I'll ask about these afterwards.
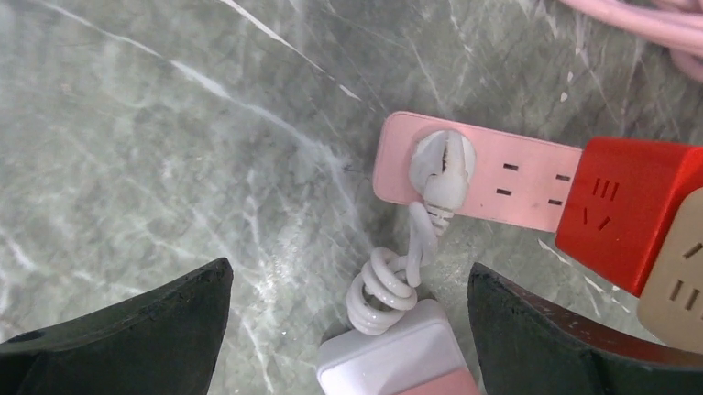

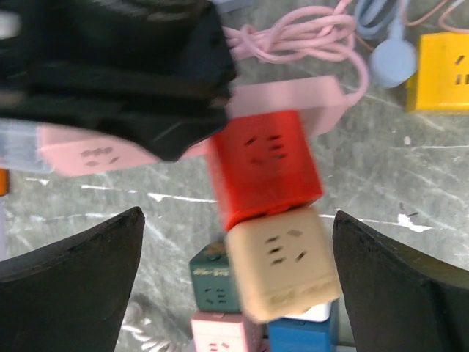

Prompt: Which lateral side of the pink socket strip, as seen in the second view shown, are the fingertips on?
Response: Right.

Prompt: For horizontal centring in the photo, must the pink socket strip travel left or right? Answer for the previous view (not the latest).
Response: Left.

